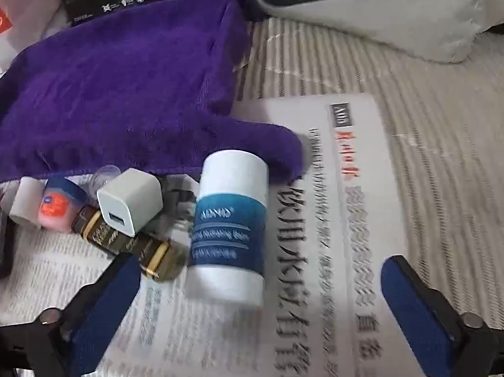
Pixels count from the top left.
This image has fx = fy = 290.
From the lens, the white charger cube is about 14.6cm away.
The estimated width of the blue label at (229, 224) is 3.2cm.
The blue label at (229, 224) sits 12.8cm from the camera.
